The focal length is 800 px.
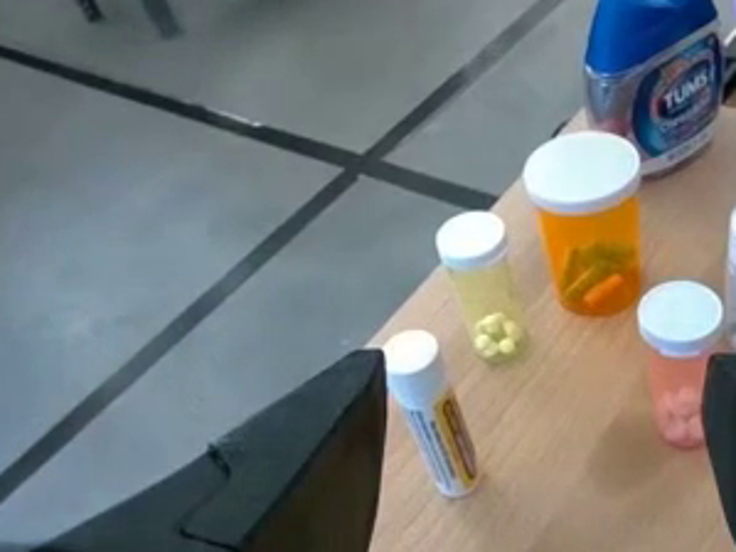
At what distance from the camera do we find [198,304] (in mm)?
2015

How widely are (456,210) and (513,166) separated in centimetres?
21.0

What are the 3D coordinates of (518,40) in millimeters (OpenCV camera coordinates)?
(482, -754, 2493)

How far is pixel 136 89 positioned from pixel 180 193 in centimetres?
81.0

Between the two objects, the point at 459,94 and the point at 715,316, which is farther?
the point at 459,94

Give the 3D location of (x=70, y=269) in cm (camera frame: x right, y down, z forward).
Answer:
(-78.9, -1.9, 228.5)

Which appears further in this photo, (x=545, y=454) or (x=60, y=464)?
(x=60, y=464)

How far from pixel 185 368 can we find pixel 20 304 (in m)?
0.635

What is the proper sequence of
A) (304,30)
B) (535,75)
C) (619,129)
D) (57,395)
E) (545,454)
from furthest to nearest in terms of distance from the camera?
1. (304,30)
2. (535,75)
3. (57,395)
4. (619,129)
5. (545,454)

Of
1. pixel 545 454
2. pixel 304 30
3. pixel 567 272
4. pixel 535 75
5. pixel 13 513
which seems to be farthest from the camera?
pixel 304 30

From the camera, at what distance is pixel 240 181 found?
93.34 inches

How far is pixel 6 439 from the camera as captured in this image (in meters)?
1.891

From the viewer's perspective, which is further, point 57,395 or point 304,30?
point 304,30

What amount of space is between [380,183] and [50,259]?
94.7 cm

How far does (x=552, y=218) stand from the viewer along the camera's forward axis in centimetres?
30.4

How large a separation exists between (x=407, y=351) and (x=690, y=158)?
0.214 m

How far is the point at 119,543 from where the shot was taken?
61 millimetres

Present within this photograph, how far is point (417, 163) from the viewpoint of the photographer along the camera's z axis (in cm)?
216.7

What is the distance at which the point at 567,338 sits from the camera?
32.8cm

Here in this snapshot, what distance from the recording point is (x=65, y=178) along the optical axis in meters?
2.663

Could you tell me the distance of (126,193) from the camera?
2.493 metres

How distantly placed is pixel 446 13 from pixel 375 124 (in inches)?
26.22

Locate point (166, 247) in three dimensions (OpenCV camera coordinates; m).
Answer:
(-0.527, -0.078, 2.230)
